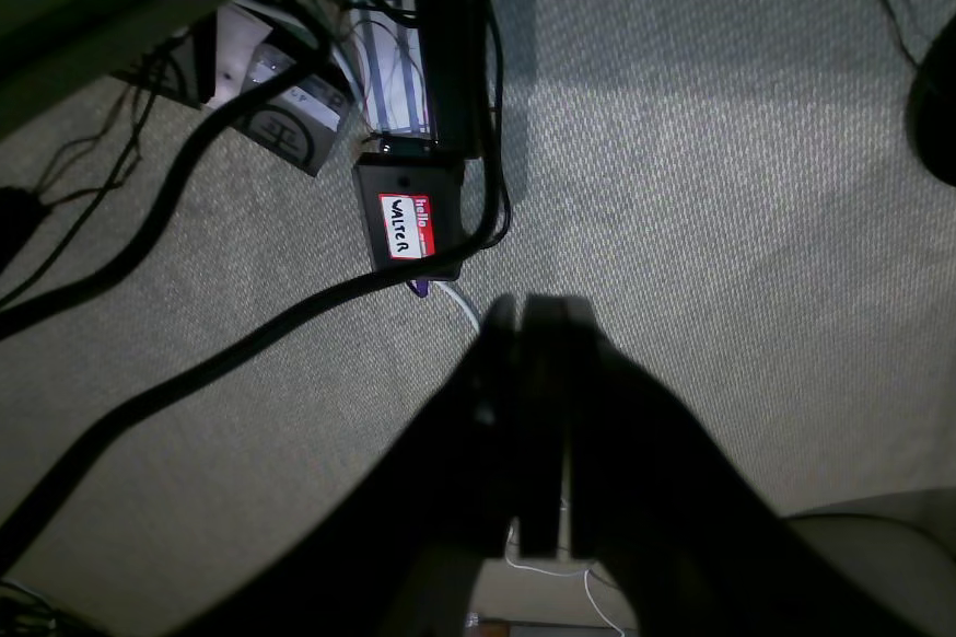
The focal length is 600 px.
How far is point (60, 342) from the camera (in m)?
0.815
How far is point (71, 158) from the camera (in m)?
0.637
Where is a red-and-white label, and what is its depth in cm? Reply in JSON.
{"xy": [406, 213], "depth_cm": 59.1}
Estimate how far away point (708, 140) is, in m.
0.617
